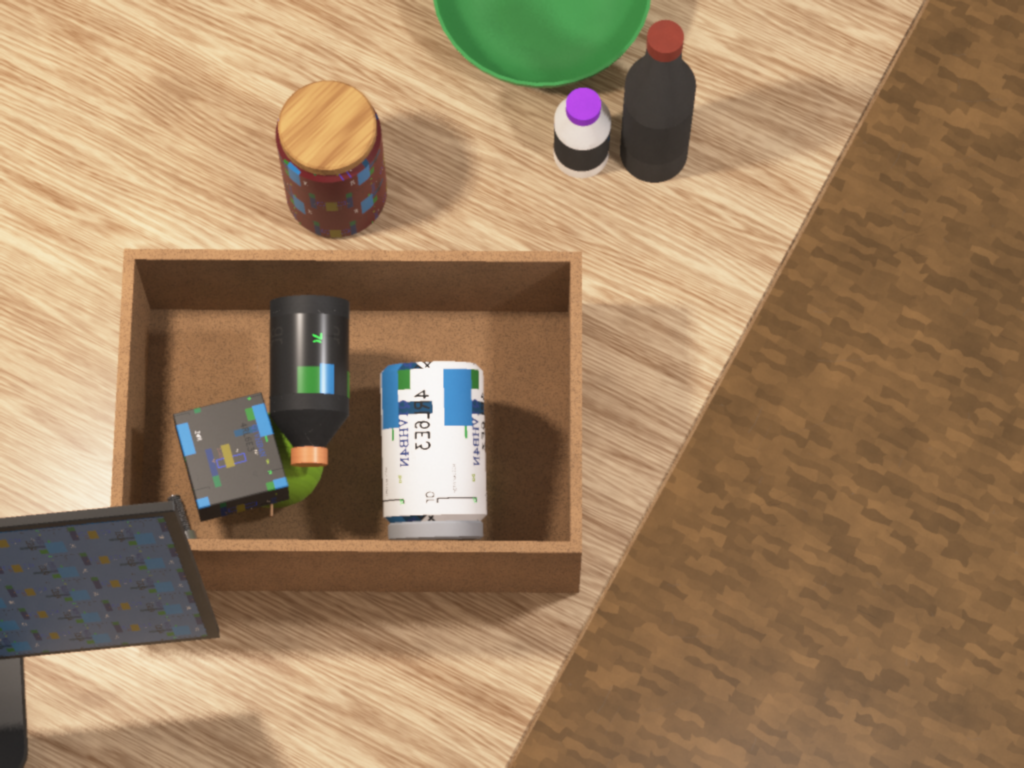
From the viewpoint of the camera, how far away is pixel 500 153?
2.71 metres

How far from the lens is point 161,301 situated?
104.05 inches

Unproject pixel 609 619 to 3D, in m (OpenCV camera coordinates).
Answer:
(0.105, 0.253, 3.308)

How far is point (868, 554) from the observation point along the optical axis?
333.2 cm

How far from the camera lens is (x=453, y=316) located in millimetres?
2658

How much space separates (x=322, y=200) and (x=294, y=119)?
0.260ft

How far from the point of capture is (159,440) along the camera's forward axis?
262.1 cm

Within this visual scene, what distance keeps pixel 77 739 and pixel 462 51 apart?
68.0 cm

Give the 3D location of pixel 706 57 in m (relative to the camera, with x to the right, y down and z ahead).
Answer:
(0.173, -0.291, 2.744)

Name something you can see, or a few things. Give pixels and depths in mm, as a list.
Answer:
- jar (332,158): 2551 mm

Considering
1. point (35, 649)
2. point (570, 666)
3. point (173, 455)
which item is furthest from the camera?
point (570, 666)

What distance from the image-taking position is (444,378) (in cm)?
250.3

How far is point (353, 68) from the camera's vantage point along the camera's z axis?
274.1cm

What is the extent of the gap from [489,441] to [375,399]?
0.344 ft

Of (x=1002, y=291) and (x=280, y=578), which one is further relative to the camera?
(x=1002, y=291)

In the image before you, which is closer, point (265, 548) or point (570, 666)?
point (265, 548)

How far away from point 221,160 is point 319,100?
0.577 ft

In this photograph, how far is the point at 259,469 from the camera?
2.49 m
